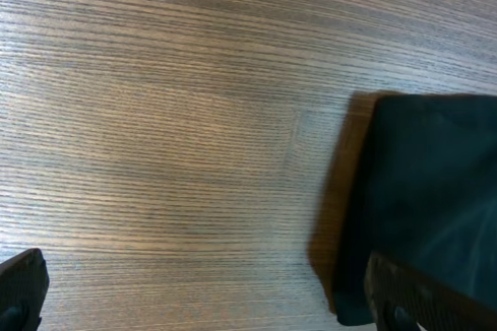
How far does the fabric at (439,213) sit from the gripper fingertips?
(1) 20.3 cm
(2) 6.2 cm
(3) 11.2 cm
1
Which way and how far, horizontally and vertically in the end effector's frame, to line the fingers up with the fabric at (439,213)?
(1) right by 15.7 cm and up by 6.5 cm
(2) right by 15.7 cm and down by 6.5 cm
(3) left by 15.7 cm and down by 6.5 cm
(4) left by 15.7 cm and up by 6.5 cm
2
